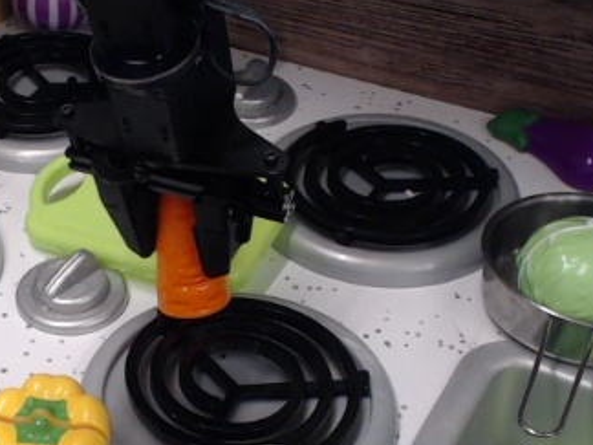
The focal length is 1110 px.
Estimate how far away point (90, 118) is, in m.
0.448
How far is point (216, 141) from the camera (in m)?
0.427
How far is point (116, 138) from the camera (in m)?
0.438
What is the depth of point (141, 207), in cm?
47.4
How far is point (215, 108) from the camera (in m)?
0.433
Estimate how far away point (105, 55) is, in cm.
39.4
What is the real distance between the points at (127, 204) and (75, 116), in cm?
4.1
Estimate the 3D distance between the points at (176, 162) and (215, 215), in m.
0.026
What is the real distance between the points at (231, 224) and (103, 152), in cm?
6.2
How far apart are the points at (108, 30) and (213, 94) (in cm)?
5.9
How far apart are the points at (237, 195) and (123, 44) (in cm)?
7.7
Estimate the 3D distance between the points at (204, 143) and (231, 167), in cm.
1.8
